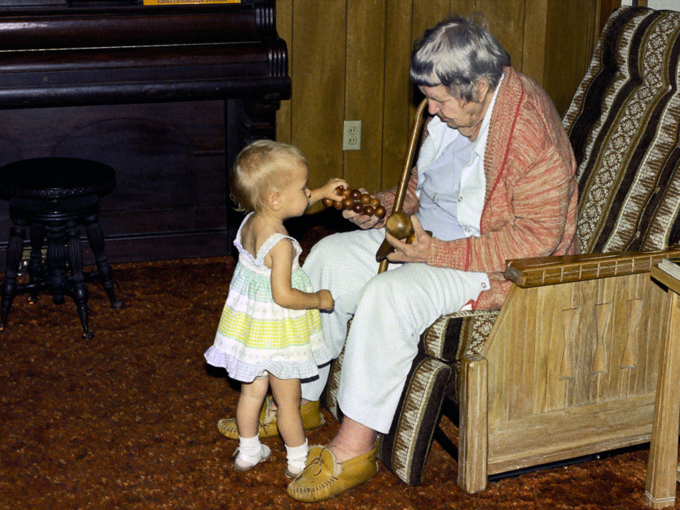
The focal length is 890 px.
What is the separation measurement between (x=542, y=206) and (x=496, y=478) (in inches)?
25.7

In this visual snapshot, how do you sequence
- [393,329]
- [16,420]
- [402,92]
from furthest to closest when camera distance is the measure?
[402,92]
[16,420]
[393,329]

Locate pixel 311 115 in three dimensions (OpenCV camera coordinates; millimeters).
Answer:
(-115, -566, 3623)

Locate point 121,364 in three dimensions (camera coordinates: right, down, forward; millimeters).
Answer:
(-644, 325, 2637)

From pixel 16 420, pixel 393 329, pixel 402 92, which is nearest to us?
pixel 393 329

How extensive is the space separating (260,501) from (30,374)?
3.07 ft

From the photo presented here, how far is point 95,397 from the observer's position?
2.46 metres

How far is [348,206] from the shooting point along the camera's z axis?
6.84 ft

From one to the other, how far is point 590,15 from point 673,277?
1.91m

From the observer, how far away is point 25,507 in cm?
200

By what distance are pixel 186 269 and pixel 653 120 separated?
1784 mm

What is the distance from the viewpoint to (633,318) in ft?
6.83

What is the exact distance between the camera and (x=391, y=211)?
224cm

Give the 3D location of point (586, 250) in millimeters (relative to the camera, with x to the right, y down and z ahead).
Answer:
(647, -11, 2326)

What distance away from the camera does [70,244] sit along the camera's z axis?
2.80m

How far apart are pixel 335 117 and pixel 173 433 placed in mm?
1748

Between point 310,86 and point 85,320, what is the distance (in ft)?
4.47

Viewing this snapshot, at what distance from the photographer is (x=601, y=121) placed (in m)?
2.41

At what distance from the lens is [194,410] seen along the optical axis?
241 centimetres

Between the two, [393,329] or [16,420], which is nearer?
[393,329]

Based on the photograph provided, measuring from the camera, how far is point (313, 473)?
6.62 feet

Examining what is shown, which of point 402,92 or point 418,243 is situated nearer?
point 418,243

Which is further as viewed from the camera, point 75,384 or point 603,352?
point 75,384
